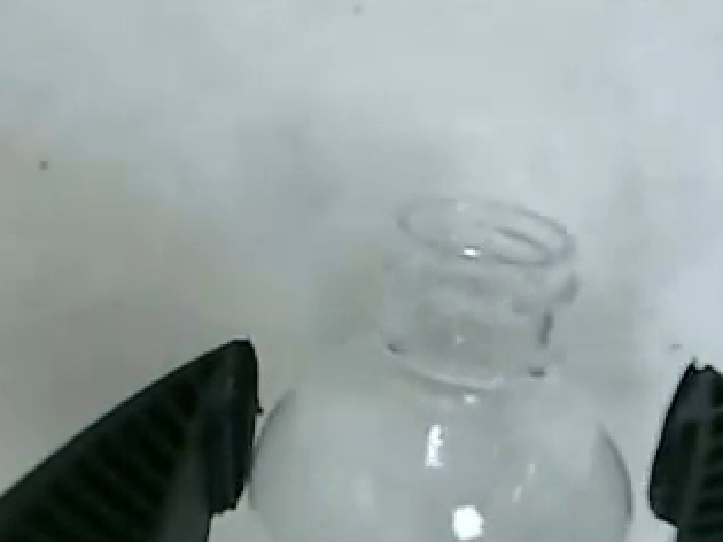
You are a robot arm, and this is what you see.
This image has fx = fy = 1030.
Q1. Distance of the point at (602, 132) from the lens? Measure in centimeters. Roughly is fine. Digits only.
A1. 13

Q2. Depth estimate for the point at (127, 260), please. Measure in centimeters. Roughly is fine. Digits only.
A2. 14

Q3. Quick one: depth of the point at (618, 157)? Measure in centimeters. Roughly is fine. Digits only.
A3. 13

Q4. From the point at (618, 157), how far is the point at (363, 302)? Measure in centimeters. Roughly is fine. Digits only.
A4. 4

